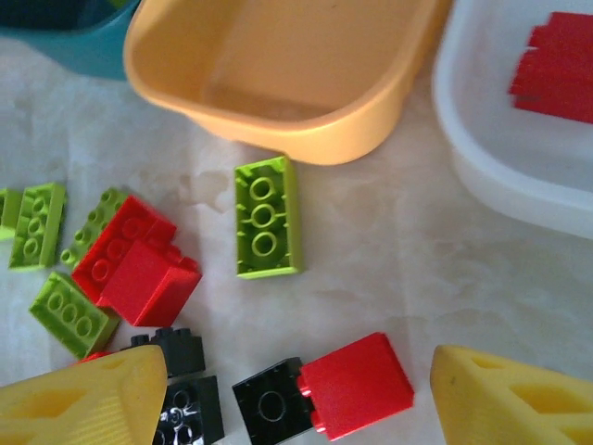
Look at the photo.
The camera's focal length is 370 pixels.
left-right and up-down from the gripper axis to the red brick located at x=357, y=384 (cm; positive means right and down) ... 2.5, 5.3
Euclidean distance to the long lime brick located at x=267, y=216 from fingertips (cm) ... 12.2
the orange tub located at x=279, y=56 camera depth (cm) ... 24.7
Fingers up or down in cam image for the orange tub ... up
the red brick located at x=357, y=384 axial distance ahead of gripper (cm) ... 3.9
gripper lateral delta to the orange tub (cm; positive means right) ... -1.2
